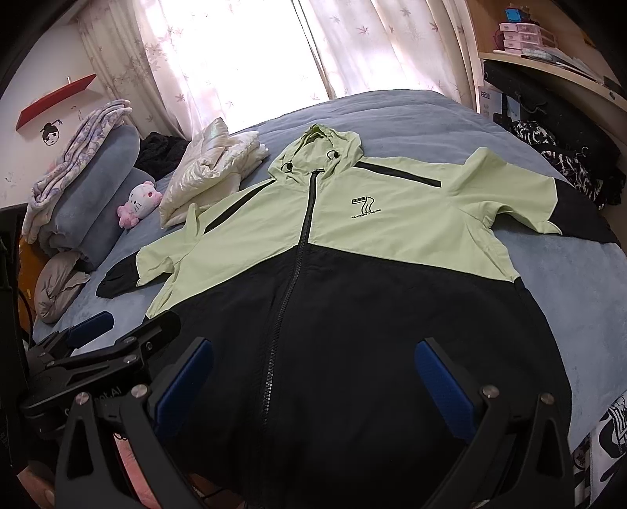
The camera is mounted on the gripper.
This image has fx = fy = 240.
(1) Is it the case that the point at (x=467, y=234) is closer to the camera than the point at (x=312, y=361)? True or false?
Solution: False.
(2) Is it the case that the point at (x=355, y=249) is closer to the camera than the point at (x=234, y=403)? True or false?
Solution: False.
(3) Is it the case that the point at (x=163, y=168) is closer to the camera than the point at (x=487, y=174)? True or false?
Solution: False.
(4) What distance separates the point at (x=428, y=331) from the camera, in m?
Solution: The depth is 0.196 meters.
